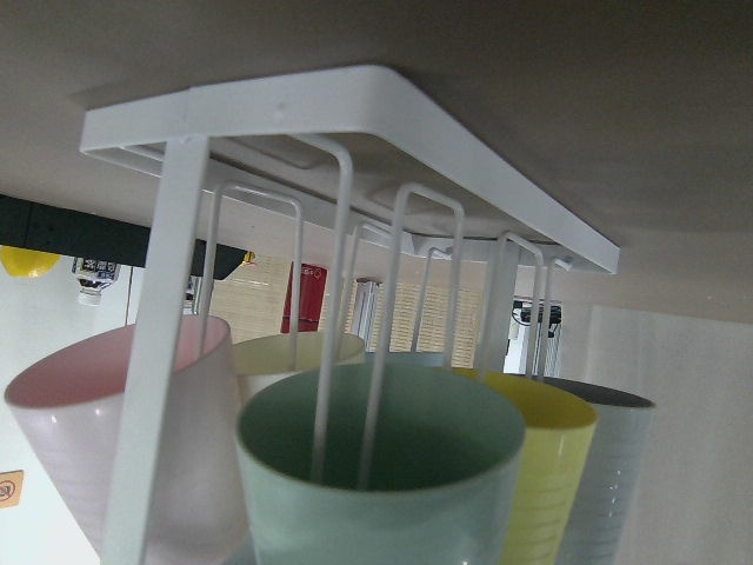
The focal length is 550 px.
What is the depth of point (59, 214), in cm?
55.0
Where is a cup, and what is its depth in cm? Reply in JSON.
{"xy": [435, 503], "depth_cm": 12.4}
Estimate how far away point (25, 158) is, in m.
0.30
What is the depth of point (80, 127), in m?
0.21
